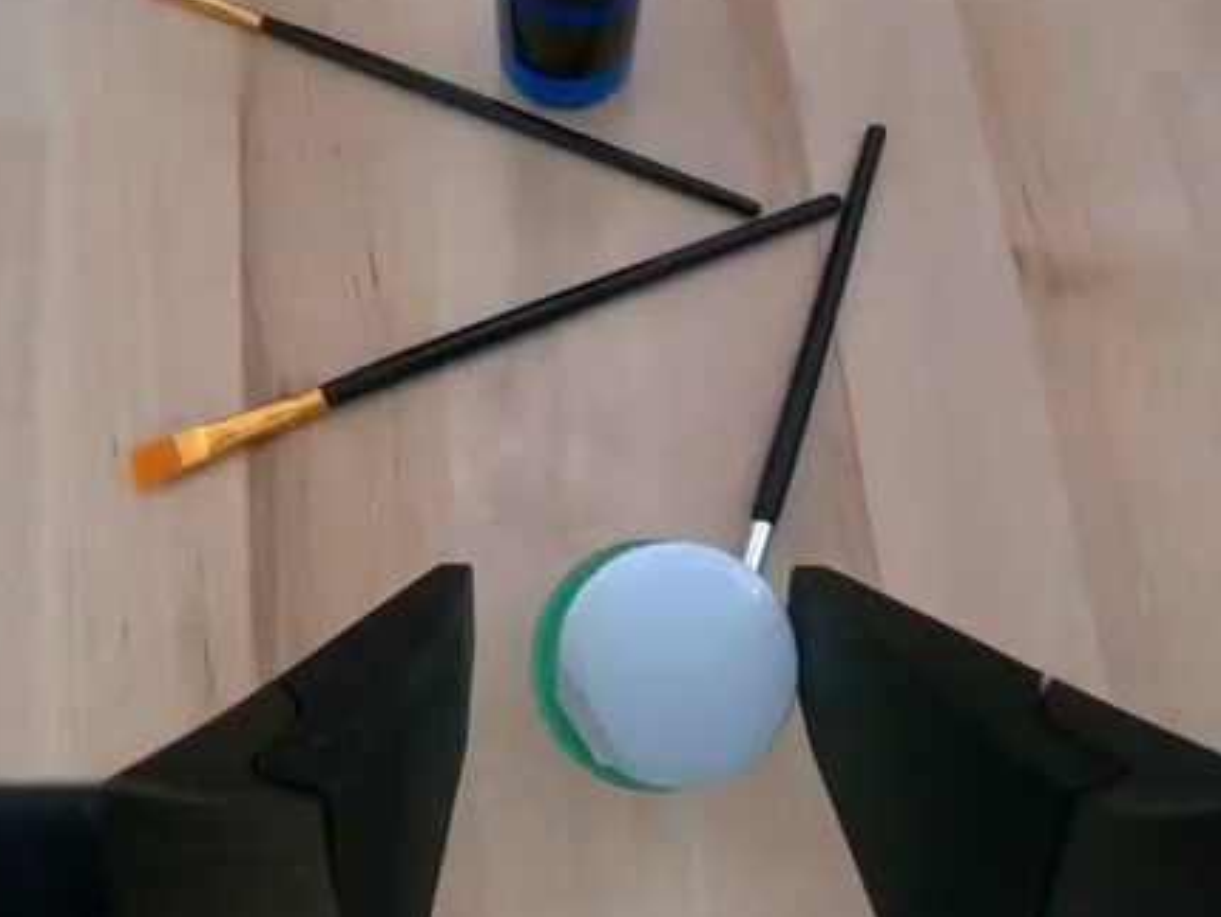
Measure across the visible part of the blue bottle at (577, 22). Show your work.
True span ~ 3.0 cm
Edges: (501, 22), (637, 22)
Span in pixels = 637 - 501 = 136 px
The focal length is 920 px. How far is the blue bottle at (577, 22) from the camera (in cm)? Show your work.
Distance from the camera = focal length * true span / span in pixels = 920 * 3.0 / 136 = 20.3 cm
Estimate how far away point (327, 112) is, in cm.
22.2
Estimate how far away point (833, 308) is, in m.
0.210
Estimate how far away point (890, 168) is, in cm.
22.1
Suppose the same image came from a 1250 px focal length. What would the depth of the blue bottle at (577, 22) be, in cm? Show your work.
Distance from the camera = focal length * true span / span in pixels = 1250 * 3.0 / 136 = 27.6 cm
